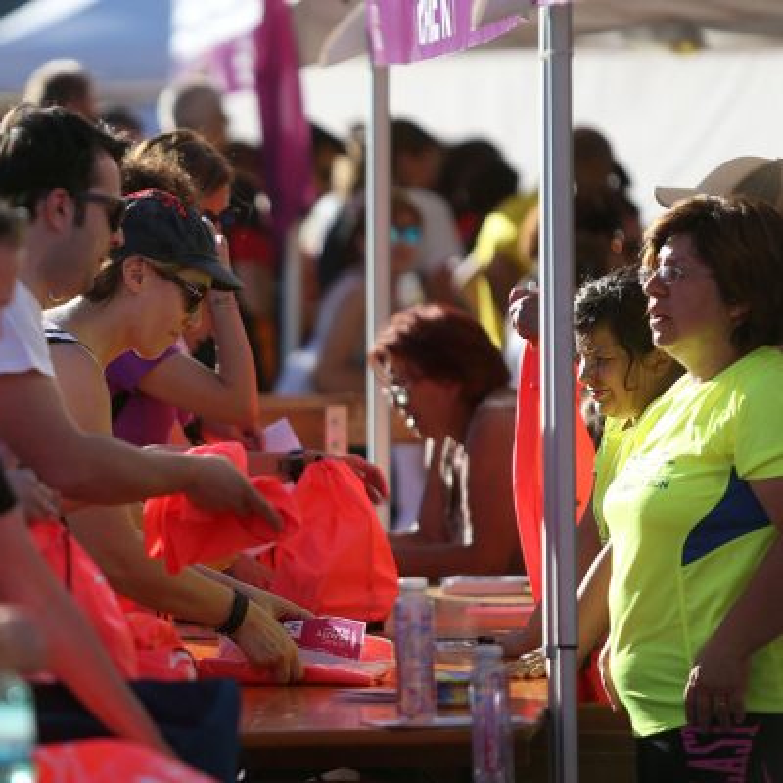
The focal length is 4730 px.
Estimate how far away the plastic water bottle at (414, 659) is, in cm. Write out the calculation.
Edge pixels: (411, 579), (417, 721)
Physical size ≈ 22.6 cm
Apparent size = sqrt((417 - 411)^2 + (721 - 579)^2) = 142 px
Distance = focal length * physical size / apparent size = 4730 * 22.6 / 142 = 752.8 cm
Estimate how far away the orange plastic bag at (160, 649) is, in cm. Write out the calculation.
Edge pixels: (124, 612), (196, 677)
Physical size ≈ 14.9 cm
Apparent size = sqrt((196 - 124)^2 + (677 - 612)^2) = 97 px
Distance = focal length * physical size / apparent size = 4730 * 14.9 / 97 = 726.6 cm
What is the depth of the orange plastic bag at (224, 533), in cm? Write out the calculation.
Edge pixels: (142, 511), (295, 511)
Physical size ≈ 24.4 cm
Apparent size = 295 - 142 = 153 px
Distance = focal length * physical size / apparent size = 4730 * 24.4 / 153 = 754.3 cm
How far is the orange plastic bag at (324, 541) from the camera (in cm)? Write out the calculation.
Edge pixels: (331, 458), (332, 616)
Physical size ≈ 32.6 cm
Apparent size = sqrt((332 - 331)^2 + (616 - 458)^2) = 158 px
Distance = focal length * physical size / apparent size = 4730 * 32.6 / 158 = 975.9 cm
